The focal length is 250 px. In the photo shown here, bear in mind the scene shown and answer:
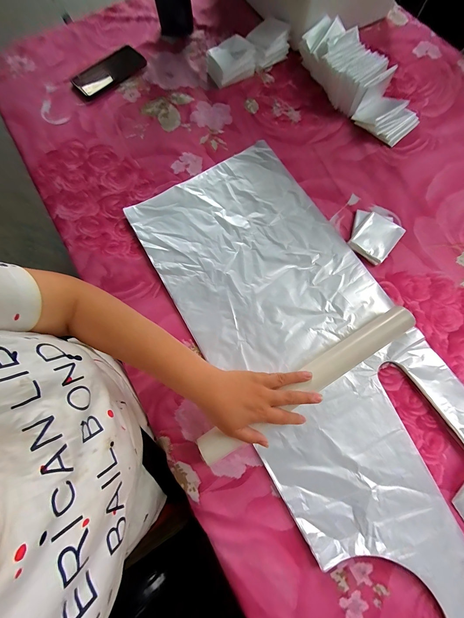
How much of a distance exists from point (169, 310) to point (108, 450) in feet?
0.748

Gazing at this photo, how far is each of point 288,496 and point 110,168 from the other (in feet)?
2.099

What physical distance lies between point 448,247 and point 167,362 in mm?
506

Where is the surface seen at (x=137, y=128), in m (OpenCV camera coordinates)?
(-0.189, -0.362, 0.508)

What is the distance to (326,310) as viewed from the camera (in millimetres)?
418

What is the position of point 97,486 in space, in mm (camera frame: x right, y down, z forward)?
(-116, 153, 219)

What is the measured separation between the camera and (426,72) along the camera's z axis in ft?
1.780

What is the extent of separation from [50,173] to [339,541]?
30.13 inches

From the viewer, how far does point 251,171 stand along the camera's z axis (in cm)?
49.1

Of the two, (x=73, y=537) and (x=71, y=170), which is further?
(x=71, y=170)

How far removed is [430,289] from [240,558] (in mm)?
492

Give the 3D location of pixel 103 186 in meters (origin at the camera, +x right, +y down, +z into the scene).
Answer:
(-0.246, -0.236, 0.487)

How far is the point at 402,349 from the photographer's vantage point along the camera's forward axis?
0.391m

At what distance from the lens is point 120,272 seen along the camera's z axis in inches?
17.73

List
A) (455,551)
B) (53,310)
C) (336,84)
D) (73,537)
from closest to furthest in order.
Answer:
(73,537) < (53,310) < (455,551) < (336,84)

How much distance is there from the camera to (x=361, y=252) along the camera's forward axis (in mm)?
438

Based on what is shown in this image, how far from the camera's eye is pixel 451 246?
0.443 m

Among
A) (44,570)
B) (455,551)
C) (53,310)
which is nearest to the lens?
(44,570)

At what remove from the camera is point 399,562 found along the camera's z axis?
0.321m

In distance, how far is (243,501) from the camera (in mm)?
350

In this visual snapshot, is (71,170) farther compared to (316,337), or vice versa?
(71,170)

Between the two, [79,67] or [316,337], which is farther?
[79,67]

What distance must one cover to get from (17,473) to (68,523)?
55 mm
